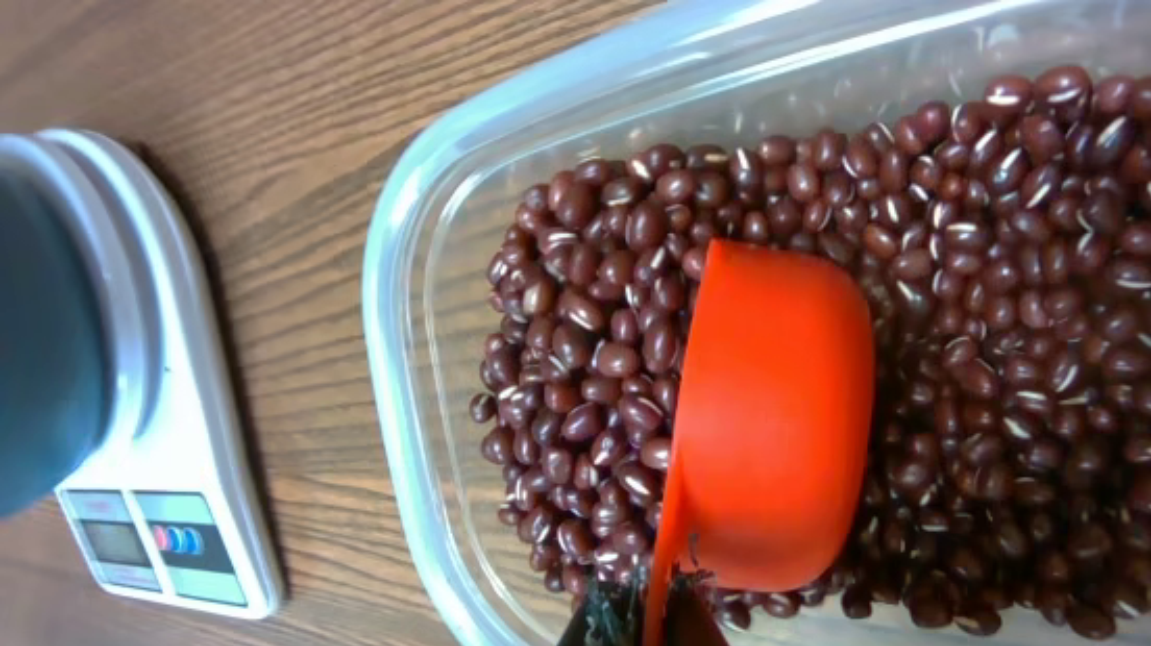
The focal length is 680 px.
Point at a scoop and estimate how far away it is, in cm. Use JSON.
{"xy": [772, 428], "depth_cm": 10.4}
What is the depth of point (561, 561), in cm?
14.8
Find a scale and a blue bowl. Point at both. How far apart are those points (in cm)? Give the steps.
Scale: pixel (159, 501), depth ≈ 29.8 cm
Blue bowl: pixel (53, 353), depth ≈ 23.9 cm
Gap in the image plane ≈ 6.4 cm
Depth gap = 29.8 - 23.9 = 5.9 cm
Straight-line distance = sqrt(gap in the image plane^2 + depth gap^2) = sqrt(6.4^2 + 5.9^2) = 8.7 cm
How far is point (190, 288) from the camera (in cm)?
27.0
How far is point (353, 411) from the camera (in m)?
0.256
